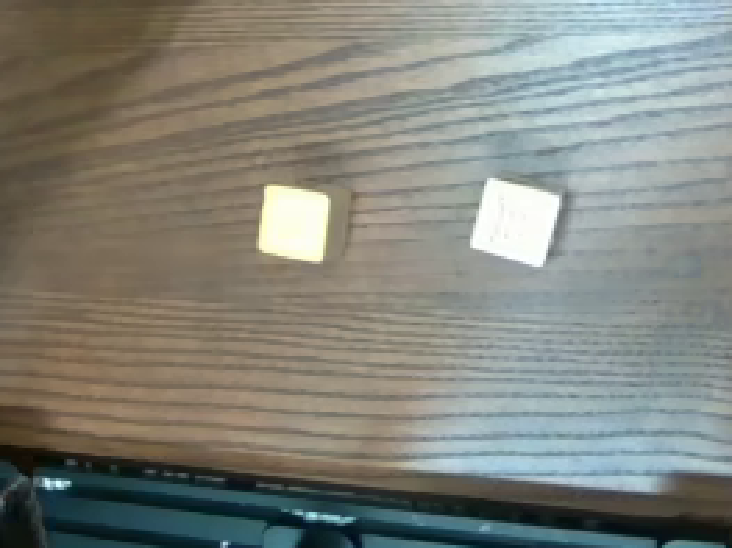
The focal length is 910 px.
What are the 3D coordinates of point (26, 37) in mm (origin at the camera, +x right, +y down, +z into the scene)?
(-169, -118, 444)

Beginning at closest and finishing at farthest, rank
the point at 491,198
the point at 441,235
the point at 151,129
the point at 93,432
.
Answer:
the point at 491,198, the point at 441,235, the point at 151,129, the point at 93,432

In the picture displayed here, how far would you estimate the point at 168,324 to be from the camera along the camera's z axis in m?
0.45

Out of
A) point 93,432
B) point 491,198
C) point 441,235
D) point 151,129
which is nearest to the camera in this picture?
point 491,198

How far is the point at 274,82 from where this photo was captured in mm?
410

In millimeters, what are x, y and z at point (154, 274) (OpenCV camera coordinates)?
(-104, -1, 447)

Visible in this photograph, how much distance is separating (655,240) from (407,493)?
0.16 metres

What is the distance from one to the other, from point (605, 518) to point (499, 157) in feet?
0.51

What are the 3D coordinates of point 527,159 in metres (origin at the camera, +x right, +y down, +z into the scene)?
(0.069, -0.049, 0.382)

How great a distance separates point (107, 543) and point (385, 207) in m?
0.22

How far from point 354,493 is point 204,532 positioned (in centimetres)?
7.7

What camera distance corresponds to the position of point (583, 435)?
398 millimetres

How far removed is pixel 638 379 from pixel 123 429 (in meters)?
0.26

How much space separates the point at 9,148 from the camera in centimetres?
45.9

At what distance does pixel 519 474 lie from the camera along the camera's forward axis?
41.0 centimetres

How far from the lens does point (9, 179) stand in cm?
46.2

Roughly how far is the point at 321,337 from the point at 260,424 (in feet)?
0.18

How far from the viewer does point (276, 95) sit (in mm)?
411

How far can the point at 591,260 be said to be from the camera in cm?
38.2

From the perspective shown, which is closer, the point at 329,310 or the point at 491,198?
the point at 491,198

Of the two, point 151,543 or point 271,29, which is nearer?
point 271,29

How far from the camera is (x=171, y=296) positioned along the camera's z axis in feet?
1.47

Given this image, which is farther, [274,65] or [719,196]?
[274,65]
